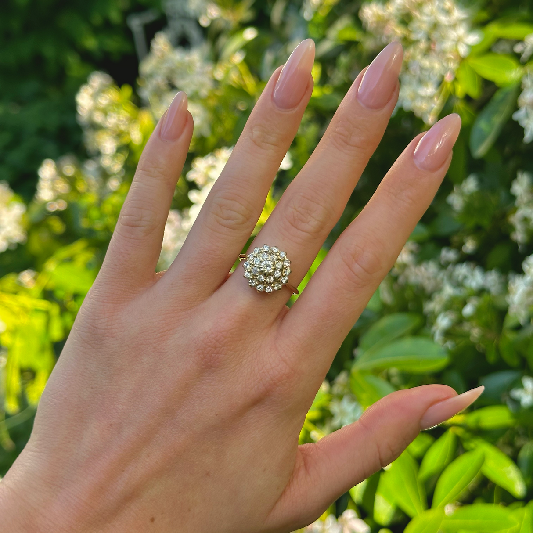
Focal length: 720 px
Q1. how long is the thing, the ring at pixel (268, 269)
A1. approximately 0.7 inches

